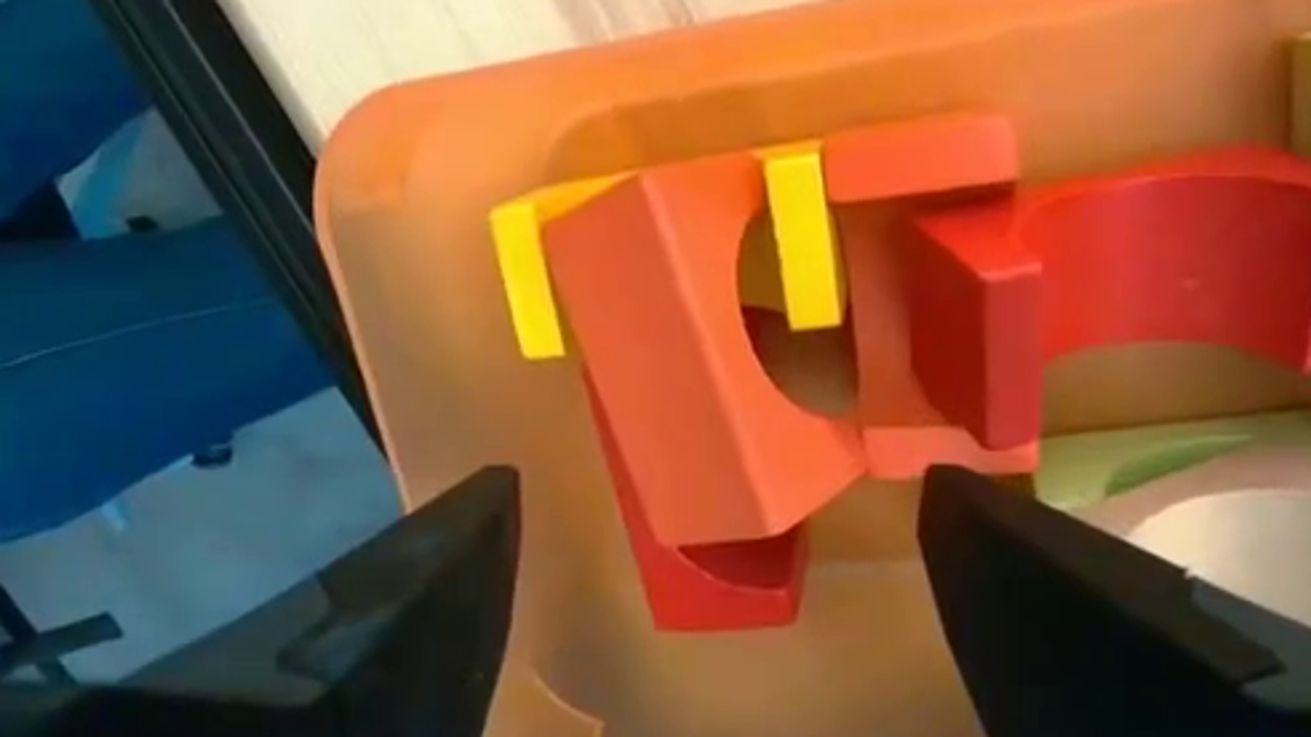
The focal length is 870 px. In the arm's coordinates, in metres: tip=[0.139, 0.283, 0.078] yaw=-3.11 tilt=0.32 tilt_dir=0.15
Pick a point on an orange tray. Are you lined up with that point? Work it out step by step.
Orange tray: at (444, 172)
Where the gripper would land: (783, 386)
Gap right in the picture ≈ -0.059 m
Gap up in the picture ≈ 0.030 m
Picture right, in the arm's axes = (cos(yaw), sin(yaw)) = (cos(-3.11), sin(-3.11)) = (-1.000, -0.032)
Picture up, in the arm's axes = (-sin(yaw), cos(yaw)) = (0.032, -1.000)
Move = gap right × picture right + gap up × picture up = -0.059 × (-1.000, -0.032) + 0.030 × (0.032, -1.000) = (0.060, -0.028) m
Goal = tip + move = (0.139, 0.283) + (0.060, -0.028) = (0.199, 0.255) m
Length of the move = √(0.060² + (-0.028)²) = 0.066 m
Lined up (within 0.02 m)? 0.066 ≥ 0.02, so no
